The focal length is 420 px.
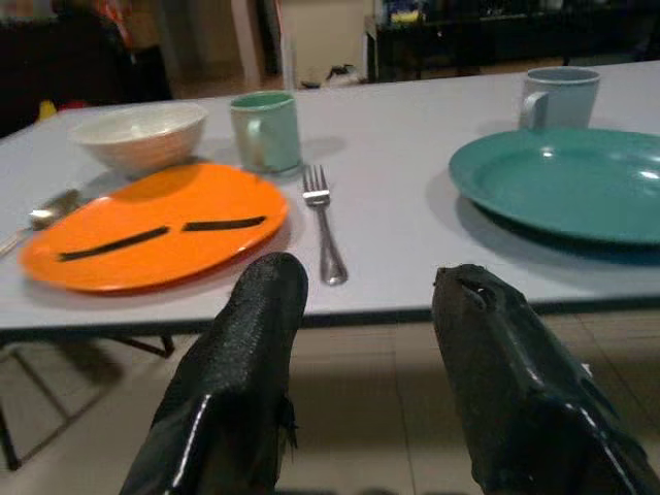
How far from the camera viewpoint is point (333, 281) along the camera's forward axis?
0.306 metres

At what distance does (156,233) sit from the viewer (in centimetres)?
38.0

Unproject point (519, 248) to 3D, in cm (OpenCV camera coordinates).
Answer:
(14.3, -0.1, 31.7)

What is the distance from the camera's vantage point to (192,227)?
0.382m

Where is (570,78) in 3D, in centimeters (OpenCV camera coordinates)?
(26.5, -18.8, 45.9)

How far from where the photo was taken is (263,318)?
0.070 metres

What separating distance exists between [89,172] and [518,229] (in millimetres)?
505

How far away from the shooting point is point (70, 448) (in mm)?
907

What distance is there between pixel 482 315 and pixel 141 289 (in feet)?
0.969

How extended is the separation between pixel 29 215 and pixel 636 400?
1.151 metres

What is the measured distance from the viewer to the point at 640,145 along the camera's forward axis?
0.387 metres

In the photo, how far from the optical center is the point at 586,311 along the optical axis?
269 millimetres

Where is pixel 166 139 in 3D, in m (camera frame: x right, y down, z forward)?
(-0.174, -0.117, 0.447)

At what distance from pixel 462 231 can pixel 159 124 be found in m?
0.400

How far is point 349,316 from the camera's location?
0.280 m

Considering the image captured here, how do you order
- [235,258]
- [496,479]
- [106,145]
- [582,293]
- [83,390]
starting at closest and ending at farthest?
[496,479]
[582,293]
[235,258]
[106,145]
[83,390]

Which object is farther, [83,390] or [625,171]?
[83,390]

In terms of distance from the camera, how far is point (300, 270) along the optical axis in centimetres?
9.5

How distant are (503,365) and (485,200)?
0.285 metres

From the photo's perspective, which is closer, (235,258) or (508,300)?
(508,300)

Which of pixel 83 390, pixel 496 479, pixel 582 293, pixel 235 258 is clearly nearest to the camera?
pixel 496 479
